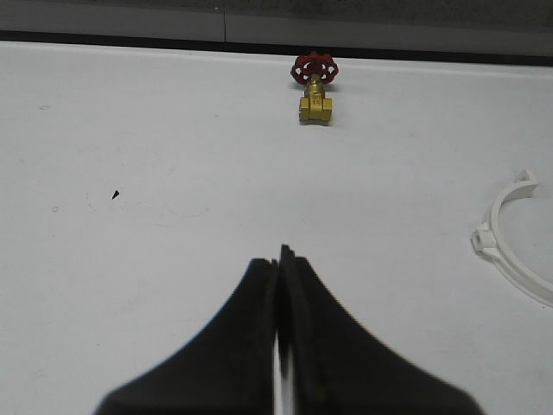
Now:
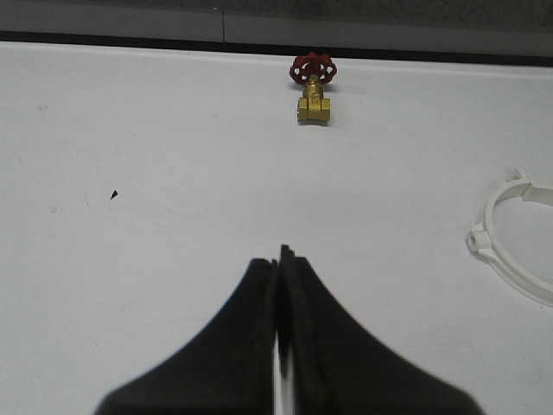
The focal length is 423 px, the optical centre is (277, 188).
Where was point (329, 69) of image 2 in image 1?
[331, 69]
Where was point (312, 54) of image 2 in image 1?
[313, 53]
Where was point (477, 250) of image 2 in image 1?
[482, 249]
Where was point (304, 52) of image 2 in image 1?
[306, 51]
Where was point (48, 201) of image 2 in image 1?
[49, 201]
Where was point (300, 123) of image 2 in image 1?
[301, 123]
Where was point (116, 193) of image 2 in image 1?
[117, 193]
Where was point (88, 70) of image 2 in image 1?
[89, 70]
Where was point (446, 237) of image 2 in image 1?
[449, 237]
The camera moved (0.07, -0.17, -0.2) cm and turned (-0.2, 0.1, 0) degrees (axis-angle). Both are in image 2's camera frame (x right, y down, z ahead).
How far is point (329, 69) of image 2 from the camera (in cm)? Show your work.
Same point in image 1: (331, 69)
Lens distortion: small
Without the rotation = (331, 69) rotated by (0.2, -0.1, 0) degrees = (330, 67)
Disparity in y = 67 - 69 = -2 px, too small to triangulate
Depth ≈ 48.7 cm
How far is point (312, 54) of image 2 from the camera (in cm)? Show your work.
Same point in image 1: (313, 53)
Lens distortion: small
Without the rotation = (313, 53) rotated by (0.2, -0.1, 0) degrees = (312, 51)
Disparity in y = 51 - 54 = -3 px, too small to triangulate
Depth ≈ 45.8 cm
